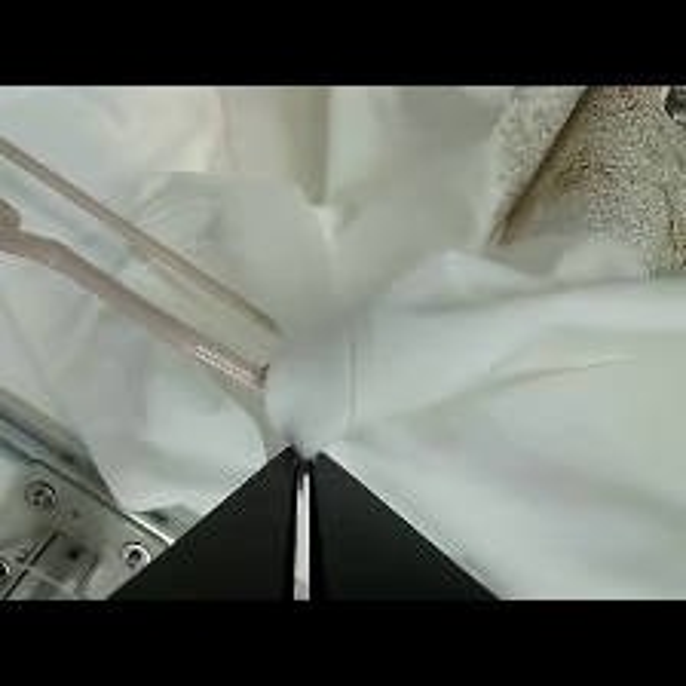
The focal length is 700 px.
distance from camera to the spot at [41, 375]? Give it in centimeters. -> 44.4
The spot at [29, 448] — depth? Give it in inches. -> 17.8
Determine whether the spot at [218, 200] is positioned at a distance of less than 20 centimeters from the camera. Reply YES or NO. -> NO
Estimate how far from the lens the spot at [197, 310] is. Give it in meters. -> 0.408
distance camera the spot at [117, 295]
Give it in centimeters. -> 41.4
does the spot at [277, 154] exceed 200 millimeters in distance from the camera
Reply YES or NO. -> YES
